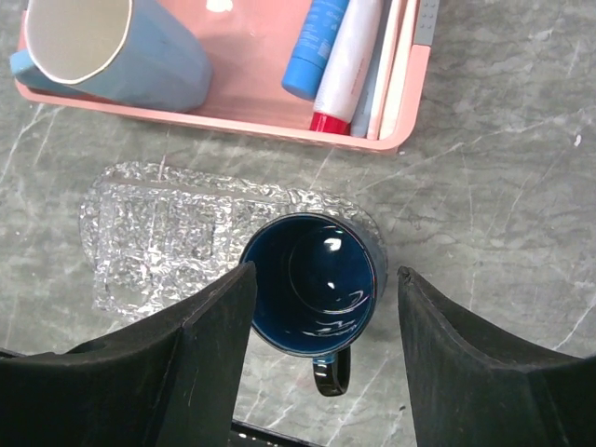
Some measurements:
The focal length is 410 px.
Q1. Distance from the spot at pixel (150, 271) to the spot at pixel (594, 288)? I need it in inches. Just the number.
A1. 14.5

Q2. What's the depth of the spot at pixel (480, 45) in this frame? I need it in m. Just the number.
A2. 0.298

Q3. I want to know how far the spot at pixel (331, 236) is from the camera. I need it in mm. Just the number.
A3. 320

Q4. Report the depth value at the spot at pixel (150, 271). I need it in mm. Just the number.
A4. 384

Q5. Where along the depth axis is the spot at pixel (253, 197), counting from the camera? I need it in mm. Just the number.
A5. 352

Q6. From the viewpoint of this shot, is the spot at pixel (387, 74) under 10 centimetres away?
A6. nope

